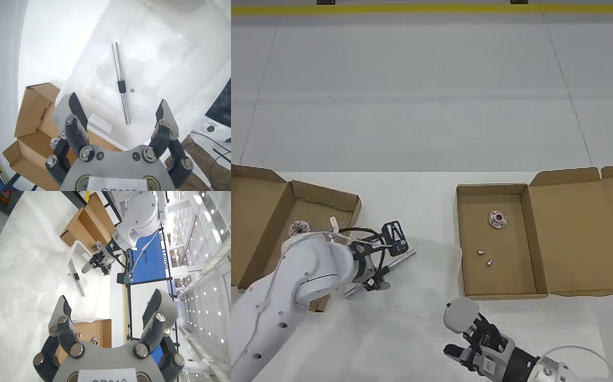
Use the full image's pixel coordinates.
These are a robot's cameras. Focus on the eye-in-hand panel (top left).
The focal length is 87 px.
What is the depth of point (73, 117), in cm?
8.4
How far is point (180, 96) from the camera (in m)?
0.235
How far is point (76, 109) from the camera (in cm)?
9.7
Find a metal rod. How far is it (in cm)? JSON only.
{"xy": [119, 72], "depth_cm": 21.6}
